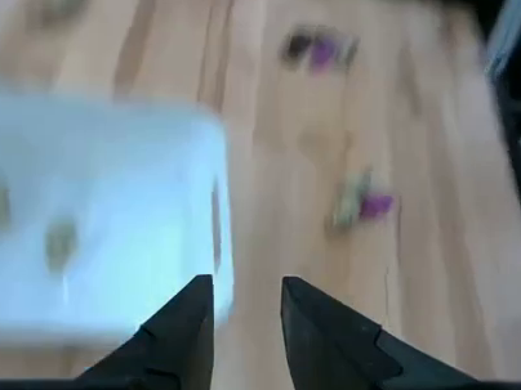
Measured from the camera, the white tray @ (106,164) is twelve inches away.
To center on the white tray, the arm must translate left.
